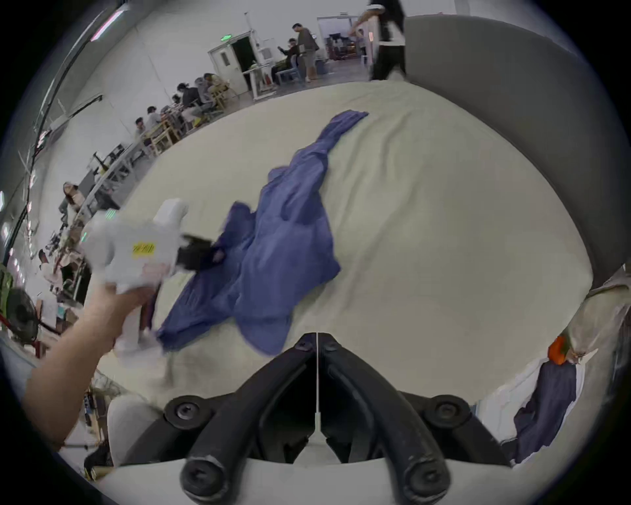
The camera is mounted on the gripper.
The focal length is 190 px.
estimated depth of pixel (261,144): 537 mm.
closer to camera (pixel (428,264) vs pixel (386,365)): Pixel (386,365).
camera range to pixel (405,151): 380 mm.
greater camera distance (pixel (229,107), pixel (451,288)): Pixel (229,107).
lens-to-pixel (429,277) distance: 235 mm.
